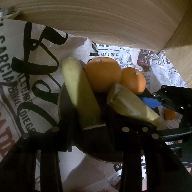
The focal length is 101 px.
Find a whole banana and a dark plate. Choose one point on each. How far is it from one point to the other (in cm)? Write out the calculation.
Whole banana: pixel (79, 91), depth ≈ 12.7 cm
Dark plate: pixel (62, 97), depth ≈ 14.5 cm
Difference in the image plane ≈ 3.0 cm
Depth difference = 14.5 - 12.7 = 1.8 cm
Total distance = √(difference in the image plane² + depth difference²) = √(3.0² + 1.8²) = 3.5 cm
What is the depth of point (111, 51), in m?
0.263
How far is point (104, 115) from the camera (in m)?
0.114
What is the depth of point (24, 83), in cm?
10.5
